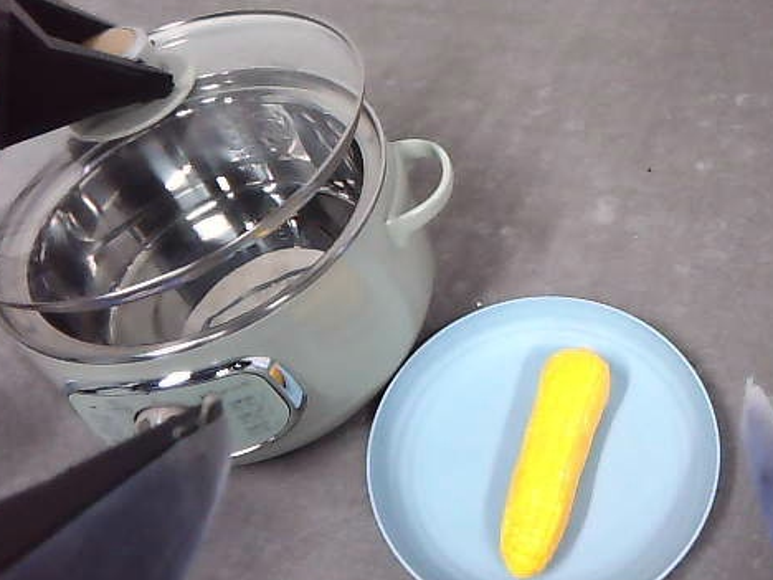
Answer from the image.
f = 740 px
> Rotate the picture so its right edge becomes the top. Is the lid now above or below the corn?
below
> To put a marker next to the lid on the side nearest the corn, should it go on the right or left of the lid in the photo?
right
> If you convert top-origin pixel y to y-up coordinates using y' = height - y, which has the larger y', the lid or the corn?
the lid
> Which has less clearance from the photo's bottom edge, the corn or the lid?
the corn
